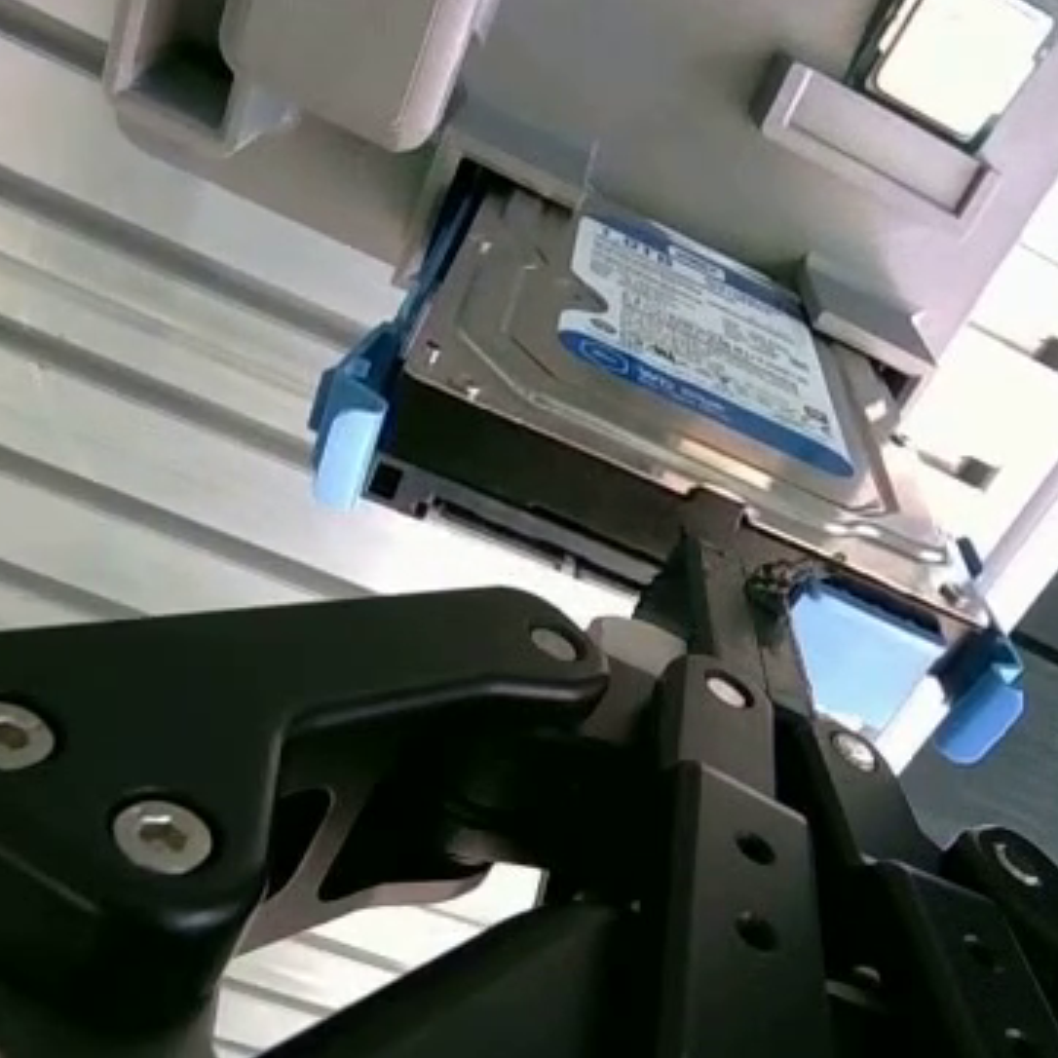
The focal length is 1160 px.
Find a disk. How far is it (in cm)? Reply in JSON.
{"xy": [691, 340], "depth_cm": 22.5}
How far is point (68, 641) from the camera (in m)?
0.083
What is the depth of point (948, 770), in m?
1.451
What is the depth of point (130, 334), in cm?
31.7
